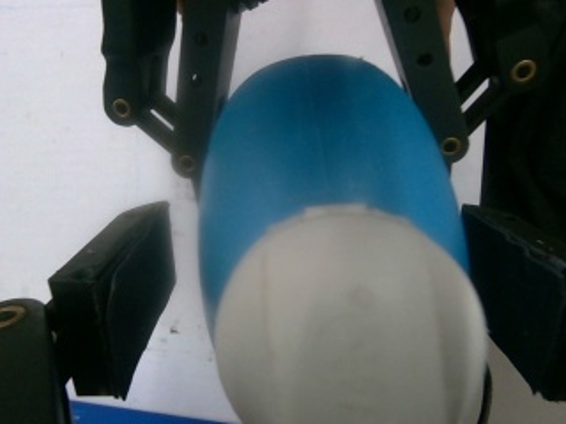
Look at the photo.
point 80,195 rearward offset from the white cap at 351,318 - 31 centimetres
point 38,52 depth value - 36 centimetres
